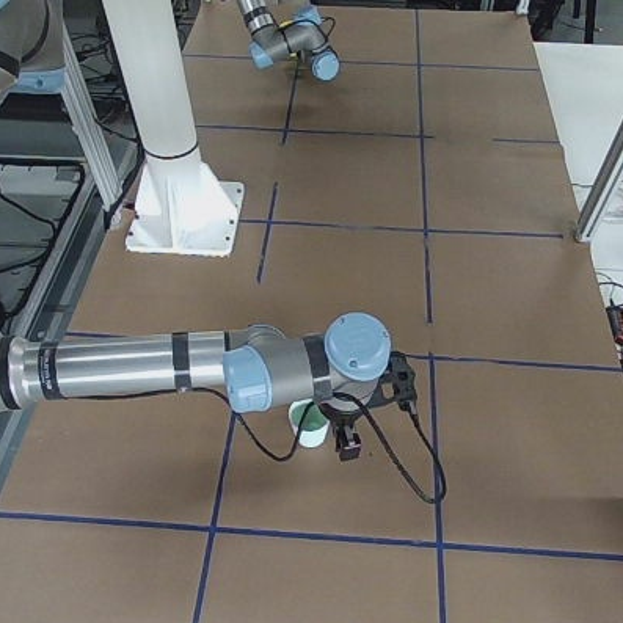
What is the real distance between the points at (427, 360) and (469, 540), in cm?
39.0
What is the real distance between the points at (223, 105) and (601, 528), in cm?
155.2
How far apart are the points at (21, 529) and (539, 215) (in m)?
1.37
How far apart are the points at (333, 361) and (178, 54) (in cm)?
82.0
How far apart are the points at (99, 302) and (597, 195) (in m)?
1.17
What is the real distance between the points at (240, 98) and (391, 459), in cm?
129.4
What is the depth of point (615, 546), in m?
1.01
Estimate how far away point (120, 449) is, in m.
1.12
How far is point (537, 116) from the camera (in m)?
1.77
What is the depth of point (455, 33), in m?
2.06
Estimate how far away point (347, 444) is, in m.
0.83
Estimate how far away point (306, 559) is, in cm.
99.4
